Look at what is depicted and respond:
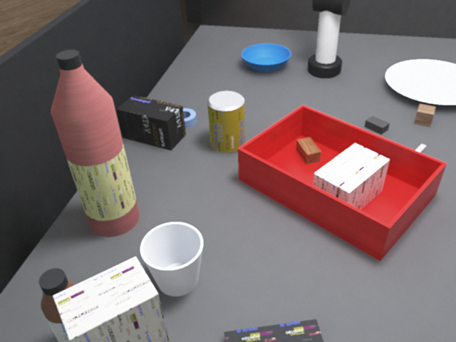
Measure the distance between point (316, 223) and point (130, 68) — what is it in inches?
26.66

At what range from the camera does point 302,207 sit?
760mm

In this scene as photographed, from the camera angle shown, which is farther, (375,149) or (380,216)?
(375,149)

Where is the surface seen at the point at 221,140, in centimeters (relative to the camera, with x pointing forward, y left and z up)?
(89.7, 1.4, 6.3)

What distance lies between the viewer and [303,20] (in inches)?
145.37

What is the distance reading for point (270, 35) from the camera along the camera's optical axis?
1.38 metres

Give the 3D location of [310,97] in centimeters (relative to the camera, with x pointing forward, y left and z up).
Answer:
(108.4, -20.2, 18.1)

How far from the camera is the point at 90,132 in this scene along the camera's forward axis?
2.033ft

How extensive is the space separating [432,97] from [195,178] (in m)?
0.61

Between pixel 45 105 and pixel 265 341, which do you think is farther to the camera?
pixel 45 105

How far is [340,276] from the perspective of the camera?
67.1 centimetres

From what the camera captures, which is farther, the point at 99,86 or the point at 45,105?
the point at 45,105

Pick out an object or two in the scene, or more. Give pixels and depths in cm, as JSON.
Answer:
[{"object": "plate", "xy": [425, 80], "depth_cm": 111.7}, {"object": "box", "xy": [353, 176], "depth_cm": 73.2}]

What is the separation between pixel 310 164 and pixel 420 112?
286 millimetres

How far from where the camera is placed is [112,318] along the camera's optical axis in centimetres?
44.0

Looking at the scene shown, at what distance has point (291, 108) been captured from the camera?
1.05 meters

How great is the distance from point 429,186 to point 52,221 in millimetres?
714

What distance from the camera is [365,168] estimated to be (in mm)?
746
